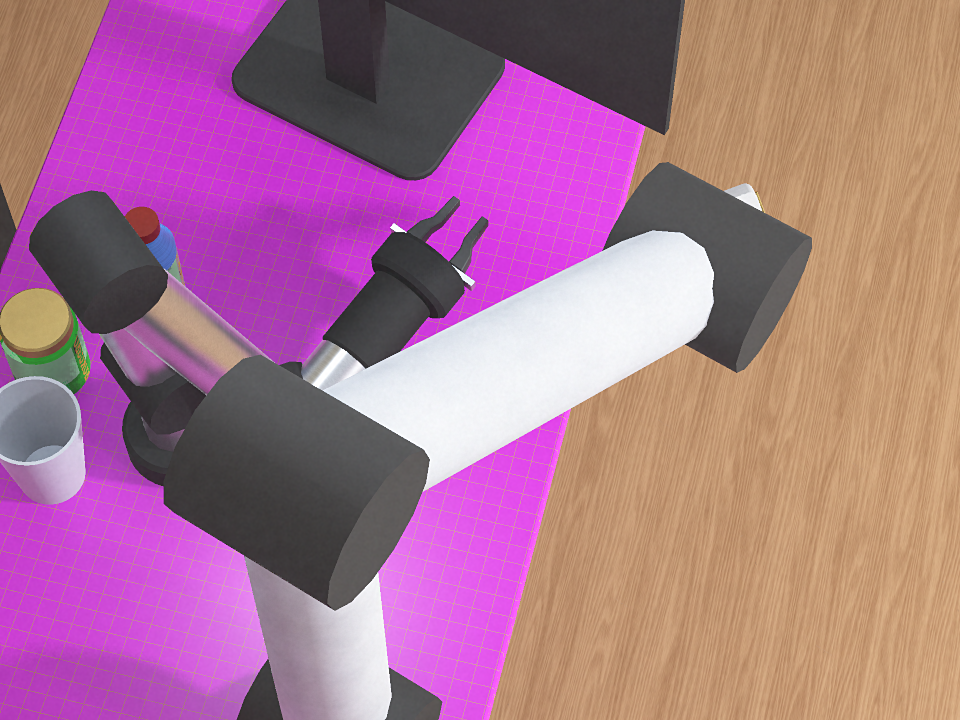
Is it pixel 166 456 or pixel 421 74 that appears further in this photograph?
pixel 421 74

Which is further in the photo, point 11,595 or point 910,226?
point 910,226

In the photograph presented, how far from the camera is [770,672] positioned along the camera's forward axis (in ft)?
9.212

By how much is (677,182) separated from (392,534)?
0.383 metres

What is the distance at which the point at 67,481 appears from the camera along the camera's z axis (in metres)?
1.939

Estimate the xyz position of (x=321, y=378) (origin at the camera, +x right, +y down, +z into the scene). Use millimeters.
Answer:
(-133, 15, 1934)

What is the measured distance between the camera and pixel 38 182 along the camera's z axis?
212.4 centimetres

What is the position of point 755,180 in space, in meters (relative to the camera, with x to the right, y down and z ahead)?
(0.374, -0.243, 3.136)

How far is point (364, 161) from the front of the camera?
213.4 centimetres

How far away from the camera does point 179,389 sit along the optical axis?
184.0 centimetres

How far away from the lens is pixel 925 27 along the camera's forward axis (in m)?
3.253

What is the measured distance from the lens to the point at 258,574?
56.83 inches

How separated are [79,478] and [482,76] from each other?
54.1cm

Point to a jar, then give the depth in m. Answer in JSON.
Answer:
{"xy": [44, 338], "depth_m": 1.939}

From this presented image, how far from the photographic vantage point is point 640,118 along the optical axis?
1982 millimetres

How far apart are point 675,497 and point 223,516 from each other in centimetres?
161.2

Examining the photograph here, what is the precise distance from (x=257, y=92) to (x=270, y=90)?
0.040 feet

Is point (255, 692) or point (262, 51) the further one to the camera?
point (262, 51)
